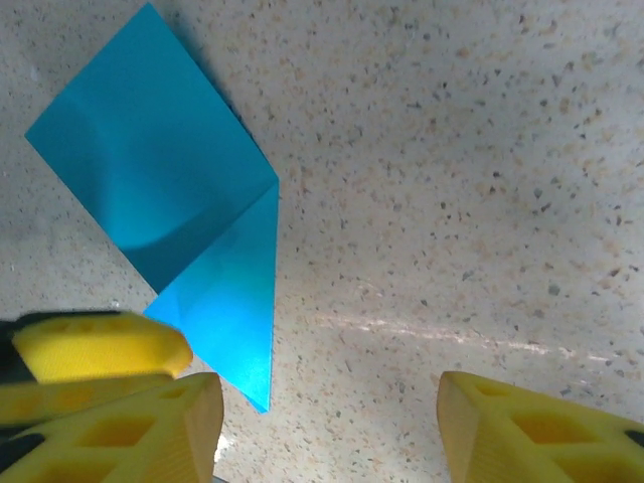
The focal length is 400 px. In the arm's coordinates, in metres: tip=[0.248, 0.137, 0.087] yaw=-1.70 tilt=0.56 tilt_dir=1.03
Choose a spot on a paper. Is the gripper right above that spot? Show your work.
Paper: pixel (139, 136)
Spot straight below the gripper: (425, 290)
Offset right in the image ≈ -0.149 m
Offset up in the image ≈ 0.064 m
Image right, in the arm's axes = (cos(yaw), sin(yaw)) = (cos(-1.70), sin(-1.70)) = (-0.129, -0.992)
Image up, in the arm's axes = (-sin(yaw), cos(yaw)) = (0.992, -0.129)
Move = offset right * image right + offset up * image up = -0.149 * (-0.129, -0.992) + 0.064 * (0.992, -0.129) = (0.083, 0.140) m
Goal = tip + move = (0.248, 0.137) + (0.083, 0.140) = (0.331, 0.277) m
Length of the move = sqrt(0.083^2 + 0.140^2) = 0.163 m
Lined up (within 0.02 m)? 0.163 >= 0.02, so no
